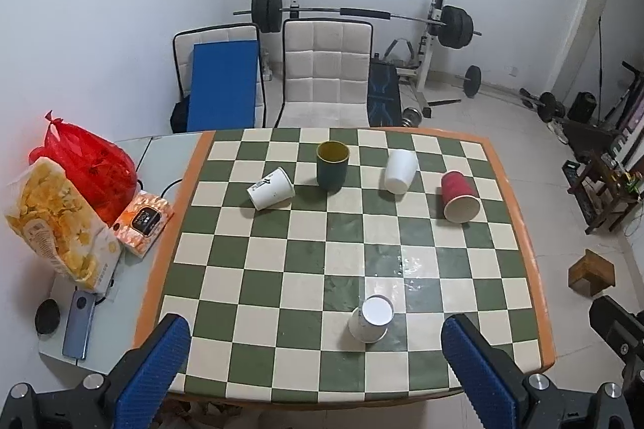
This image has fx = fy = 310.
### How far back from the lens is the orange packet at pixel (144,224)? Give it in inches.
24 inches from the camera.

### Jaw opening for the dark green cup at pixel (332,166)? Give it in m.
Around 0.07 meters across.

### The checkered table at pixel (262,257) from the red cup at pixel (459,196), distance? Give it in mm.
I get 451 millimeters.

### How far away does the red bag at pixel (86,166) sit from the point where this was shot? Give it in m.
0.56 meters or so.

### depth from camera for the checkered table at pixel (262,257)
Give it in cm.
Roughly 64 centimeters from the viewpoint.

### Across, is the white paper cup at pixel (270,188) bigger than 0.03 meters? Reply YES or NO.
YES

